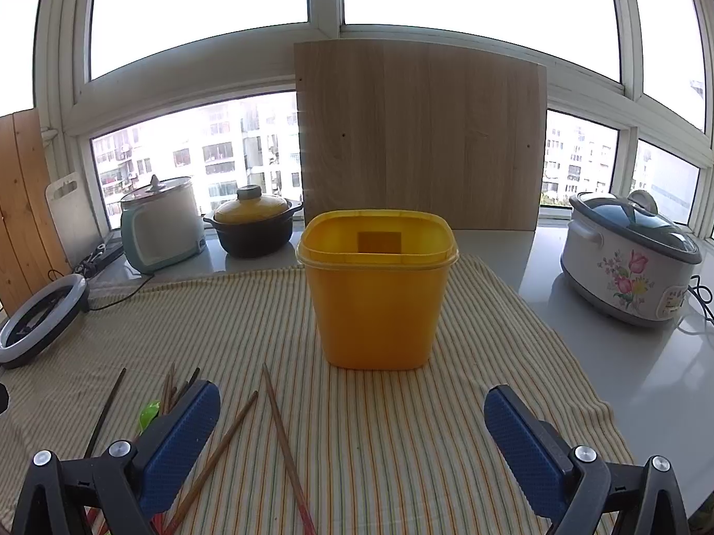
**How far would I have to move to get from the yellow lid seen at (250, 205) to the yellow plastic tub seen at (377, 267) in a straight line?**
Around 396 mm, point to point.

**Determine whether the yellow plastic tub is wider than 200 mm.**
No.

**Before I go further, how long is the yellow plastic tub?**
I make the yellow plastic tub about 172 mm.

